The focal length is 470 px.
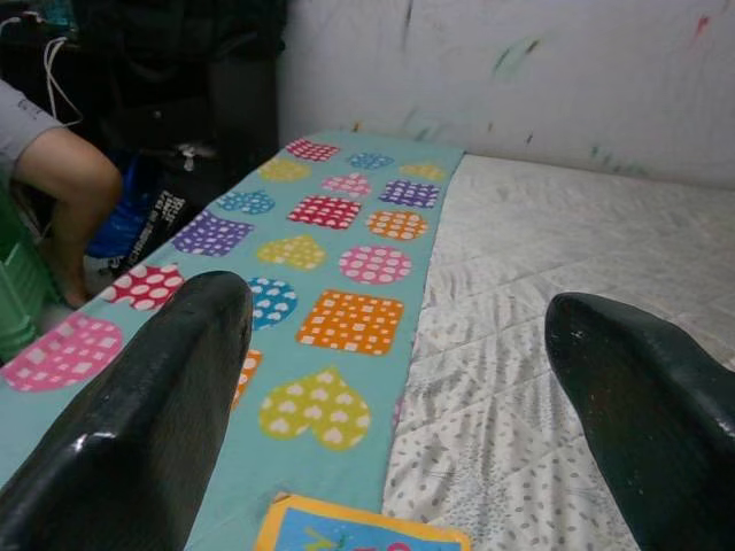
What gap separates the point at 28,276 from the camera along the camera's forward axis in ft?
3.505

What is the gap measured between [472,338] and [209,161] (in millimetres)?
899

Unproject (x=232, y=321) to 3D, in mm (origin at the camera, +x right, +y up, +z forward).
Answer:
(-27, -8, 89)

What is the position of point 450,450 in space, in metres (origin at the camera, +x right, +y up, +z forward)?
(0.083, -0.185, 0.501)

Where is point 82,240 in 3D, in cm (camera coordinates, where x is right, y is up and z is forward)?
(-64.7, 8.4, 103.0)

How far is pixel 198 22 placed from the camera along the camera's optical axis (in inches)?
40.26

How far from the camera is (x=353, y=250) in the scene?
850 millimetres

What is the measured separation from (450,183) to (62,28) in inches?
42.09

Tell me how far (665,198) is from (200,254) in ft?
3.694

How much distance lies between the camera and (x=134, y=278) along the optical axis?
722mm

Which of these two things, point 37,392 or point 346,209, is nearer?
point 37,392

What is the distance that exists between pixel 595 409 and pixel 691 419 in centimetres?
2.5

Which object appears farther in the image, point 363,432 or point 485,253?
point 485,253

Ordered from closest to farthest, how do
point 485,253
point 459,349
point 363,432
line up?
point 363,432 → point 459,349 → point 485,253

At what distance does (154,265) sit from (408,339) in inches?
17.02

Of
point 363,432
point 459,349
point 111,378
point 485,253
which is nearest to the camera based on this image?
point 111,378

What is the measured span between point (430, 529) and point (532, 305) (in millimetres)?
415

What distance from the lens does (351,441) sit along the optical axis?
19.62 inches

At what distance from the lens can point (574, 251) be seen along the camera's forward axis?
898mm

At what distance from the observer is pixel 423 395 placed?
0.564 metres

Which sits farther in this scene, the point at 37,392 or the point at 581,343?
the point at 37,392

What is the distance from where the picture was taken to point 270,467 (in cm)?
46.5

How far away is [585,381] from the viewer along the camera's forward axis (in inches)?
3.48
